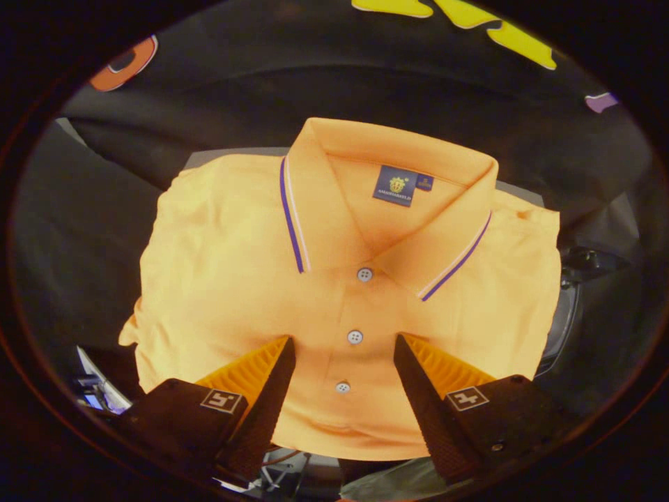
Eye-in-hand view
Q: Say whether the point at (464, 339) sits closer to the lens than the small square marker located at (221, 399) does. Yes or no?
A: No
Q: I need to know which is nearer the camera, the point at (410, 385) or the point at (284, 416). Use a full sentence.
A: Looking at the point at (410, 385) and the point at (284, 416), what sits nearer the lens is the point at (410, 385).
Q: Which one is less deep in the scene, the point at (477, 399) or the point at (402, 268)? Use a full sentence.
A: Checking the point at (477, 399) against the point at (402, 268), the one with less depth is the point at (477, 399).
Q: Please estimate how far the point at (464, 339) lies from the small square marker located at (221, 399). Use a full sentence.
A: The real-world distance between the point at (464, 339) and the small square marker located at (221, 399) is approximately 15.0 centimeters.
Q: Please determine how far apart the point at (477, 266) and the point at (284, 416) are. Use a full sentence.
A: The 3D distance between the point at (477, 266) and the point at (284, 416) comes to 19.2 centimeters.
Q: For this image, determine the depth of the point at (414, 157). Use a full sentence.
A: Relative to the camera, the point at (414, 157) sits at a depth of 15.0 centimeters.
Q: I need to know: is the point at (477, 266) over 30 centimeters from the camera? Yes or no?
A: No
